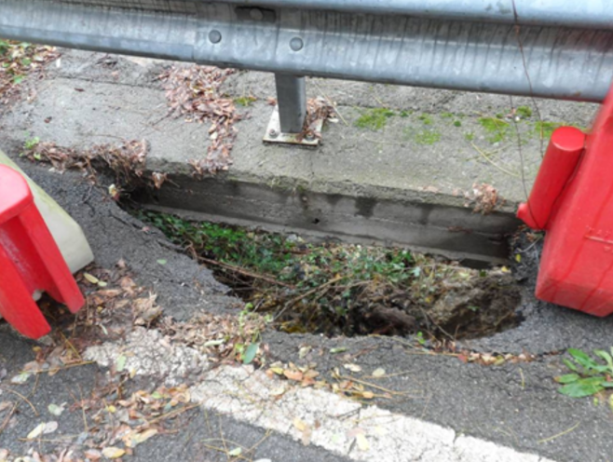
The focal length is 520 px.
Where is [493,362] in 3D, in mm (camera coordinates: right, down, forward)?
(932, 658, 2560)

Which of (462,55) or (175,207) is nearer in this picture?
(462,55)

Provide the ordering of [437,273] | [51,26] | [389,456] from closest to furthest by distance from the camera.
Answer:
[389,456] → [51,26] → [437,273]

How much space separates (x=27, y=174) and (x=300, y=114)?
6.21 ft

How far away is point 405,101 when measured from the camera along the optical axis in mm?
3553

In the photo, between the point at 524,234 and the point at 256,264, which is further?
the point at 256,264

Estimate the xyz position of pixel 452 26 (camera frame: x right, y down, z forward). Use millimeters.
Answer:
(624, -875, 2202)

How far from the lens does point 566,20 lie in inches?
77.1

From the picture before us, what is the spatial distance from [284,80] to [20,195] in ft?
4.92

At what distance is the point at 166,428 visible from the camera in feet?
7.77

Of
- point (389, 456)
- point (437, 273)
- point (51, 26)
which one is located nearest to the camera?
point (389, 456)

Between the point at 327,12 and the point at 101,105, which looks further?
the point at 101,105

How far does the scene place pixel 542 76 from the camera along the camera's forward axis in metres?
2.19

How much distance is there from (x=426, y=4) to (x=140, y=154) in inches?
83.9

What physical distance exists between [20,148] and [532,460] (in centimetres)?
363

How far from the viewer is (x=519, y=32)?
214 cm

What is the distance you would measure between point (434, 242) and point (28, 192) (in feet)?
7.71

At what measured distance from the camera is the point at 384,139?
336 cm

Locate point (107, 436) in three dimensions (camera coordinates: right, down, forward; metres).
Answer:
(-0.91, 0.94, 2.36)

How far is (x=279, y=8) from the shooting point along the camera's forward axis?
234 centimetres

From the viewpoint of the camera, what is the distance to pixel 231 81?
3.82m

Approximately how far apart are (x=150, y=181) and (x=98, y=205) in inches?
14.6

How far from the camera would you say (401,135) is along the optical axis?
3365mm
